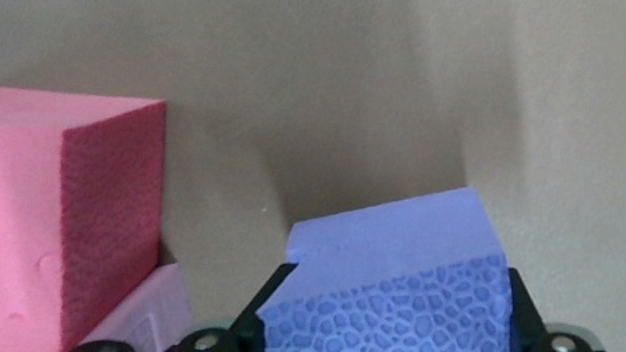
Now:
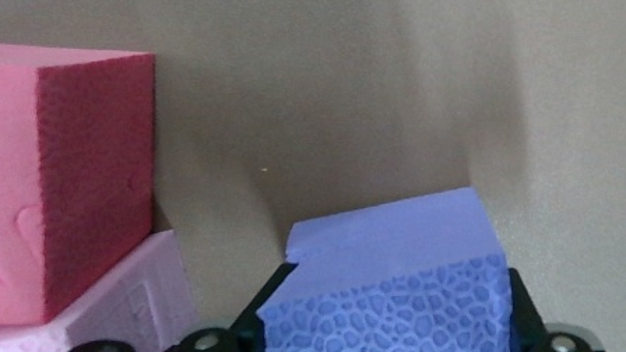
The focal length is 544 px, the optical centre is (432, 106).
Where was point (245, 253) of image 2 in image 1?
[244, 287]
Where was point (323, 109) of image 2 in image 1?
[320, 155]
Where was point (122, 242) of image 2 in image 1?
[131, 277]
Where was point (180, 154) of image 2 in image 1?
[187, 193]
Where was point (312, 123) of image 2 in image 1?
[309, 168]
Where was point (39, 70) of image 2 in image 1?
[64, 132]
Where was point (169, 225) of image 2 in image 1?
[174, 259]
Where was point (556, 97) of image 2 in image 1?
[538, 148]
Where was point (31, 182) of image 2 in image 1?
[53, 231]
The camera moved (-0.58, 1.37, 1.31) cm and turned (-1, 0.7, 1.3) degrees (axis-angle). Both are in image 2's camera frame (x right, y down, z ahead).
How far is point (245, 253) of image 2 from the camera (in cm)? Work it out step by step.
In image 1: (244, 287)
Lens distortion: small
With the camera's turn undone = (244, 287) rotated by (1, -0.7, -1.3) degrees = (242, 282)
Disparity in y = 282 - 253 = 29 px
Pixels from centre = 282 - 106 = 176 px
Depth = (focal length × move down - pixels from centre × move ahead) / disparity = (544 × 1.37 - 176 × 1.31) / 29 = (745.28 - 230.56) / 29 = 514.72 / 29 = 17.7 cm
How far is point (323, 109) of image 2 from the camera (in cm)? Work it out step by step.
In image 1: (320, 155)
Lens distortion: small
With the camera's turn undone = (320, 155) rotated by (1, -0.7, -1.3) degrees = (314, 148)
Disparity in y = 148 - 109 = 39 px
Pixels from centre = 148 - 106 = 42 px
Depth = (focal length × move down - pixels from centre × move ahead) / disparity = (544 × 1.37 - 42 × 1.31) / 39 = (745.28 - 55.02) / 39 = 690.26 / 39 = 17.7 cm
